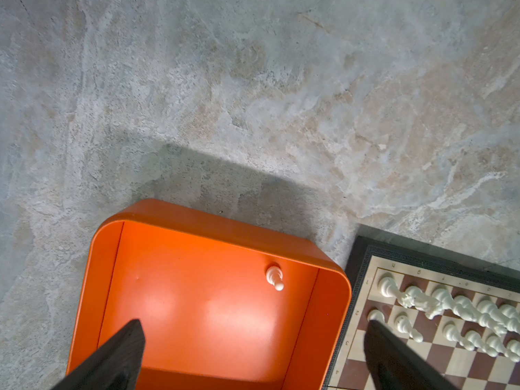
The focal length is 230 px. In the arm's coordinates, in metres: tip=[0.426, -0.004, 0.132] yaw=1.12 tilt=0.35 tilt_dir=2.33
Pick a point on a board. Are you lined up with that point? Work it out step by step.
Board: at (484, 376)
Where the gripper would land: (233, 237)
Offset right in the picture ≈ 0.287 m
Offset up in the picture ≈ -0.164 m
Picture right, in the arm's axes = (cos(yaw), sin(yaw)) = (cos(1.12), sin(1.12)) = (0.436, 0.900)
Picture up, in the arm's axes = (-sin(yaw), cos(yaw)) = (-0.900, 0.436)
Move = offset right · picture right + offset up · picture up = 0.287 · (0.436, 0.900) + (-0.164) · (-0.900, 0.436) = (0.273, 0.187) m
Target = tip + move = (0.426, -0.004) + (0.273, 0.187) = (0.699, 0.183) m
Length of the move = √(0.273² + 0.187²) = 0.331 m
Lined up (within 0.02 m)? 0.331 ≥ 0.02, so no
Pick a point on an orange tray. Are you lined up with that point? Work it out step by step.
Orange tray: at (238, 339)
Where the gripper would land: (233, 237)
Offset right in the picture ≈ 0.003 m
Offset up in the picture ≈ -0.096 m
Picture right, in the arm's axes = (cos(yaw), sin(yaw)) = (cos(1.12), sin(1.12)) = (0.436, 0.900)
Picture up, in the arm's axes = (-sin(yaw), cos(yaw)) = (-0.900, 0.436)
Move = offset right · picture right + offset up · picture up = 0.003 · (0.436, 0.900) + (-0.096) · (-0.900, 0.436) = (0.088, -0.039) m
Target = tip + move = (0.426, -0.004) + (0.088, -0.039) = (0.514, -0.043) m
Length of the move = √(0.088² + (-0.039)²) = 0.096 m
Lined up (within 0.02 m)? 0.096 ≥ 0.02, so no
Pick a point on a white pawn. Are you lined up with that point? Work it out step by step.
White pawn: at (401, 323)
Where the gripper would land: (233, 237)
Offset right in the picture ≈ 0.165 m
Offset up in the picture ≈ -0.084 m
Picture right, in the arm's axes = (cos(yaw), sin(yaw)) = (cos(1.12), sin(1.12)) = (0.436, 0.900)
Picture up, in the arm's axes = (-sin(yaw), cos(yaw)) = (-0.900, 0.436)
Move = offset right · picture right + offset up · picture up = 0.165 · (0.436, 0.900) + (-0.084) · (-0.900, 0.436) = (0.148, 0.112) m
Target = tip + move = (0.426, -0.004) + (0.148, 0.112) = (0.574, 0.108) m
Length of the move = √(0.148² + 0.112²) = 0.186 m
Lined up (within 0.02 m)? 0.186 ≥ 0.02, so no
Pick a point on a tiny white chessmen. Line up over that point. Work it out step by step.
Tiny white chessmen: at (427, 304)
Where the gripper would land: (233, 237)
Offset right in the picture ≈ 0.175 m
Offset up in the picture ≈ -0.057 m
Picture right, in the arm's axes = (cos(yaw), sin(yaw)) = (cos(1.12), sin(1.12)) = (0.436, 0.900)
Picture up, in the arm's axes = (-sin(yaw), cos(yaw)) = (-0.900, 0.436)
Move = offset right · picture right + offset up · picture up = 0.175 · (0.436, 0.900) + (-0.057) · (-0.900, 0.436) = (0.128, 0.133) m
Target = tip + move = (0.426, -0.004) + (0.128, 0.133) = (0.554, 0.129) m
Length of the move = √(0.128² + 0.133²) = 0.185 m
Already lined up (within 0.02 m)? 0.185 ≥ 0.02, so no
